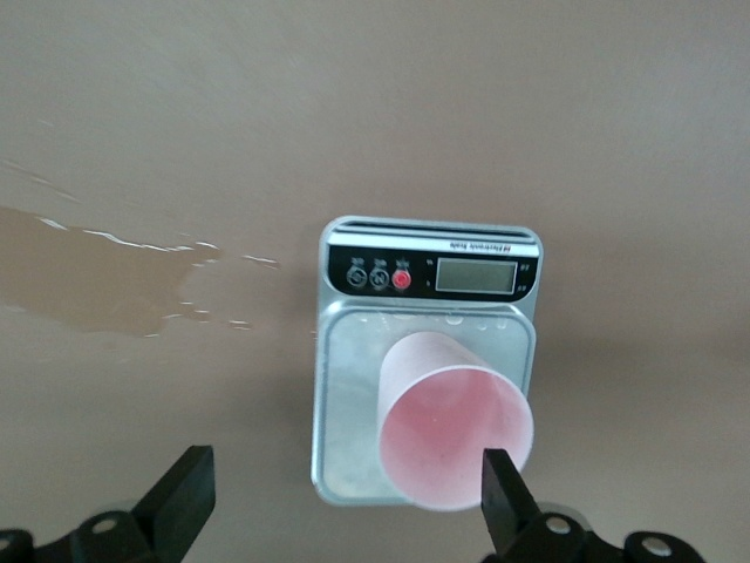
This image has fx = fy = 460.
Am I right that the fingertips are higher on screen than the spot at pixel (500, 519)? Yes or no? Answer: yes
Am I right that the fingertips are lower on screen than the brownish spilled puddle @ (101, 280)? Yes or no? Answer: yes
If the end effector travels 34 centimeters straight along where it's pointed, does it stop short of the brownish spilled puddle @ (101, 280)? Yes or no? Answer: no
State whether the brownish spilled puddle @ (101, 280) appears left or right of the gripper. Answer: left
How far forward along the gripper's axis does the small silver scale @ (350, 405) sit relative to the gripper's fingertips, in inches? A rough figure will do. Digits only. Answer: 5
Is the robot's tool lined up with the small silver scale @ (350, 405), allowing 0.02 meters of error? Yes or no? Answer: no
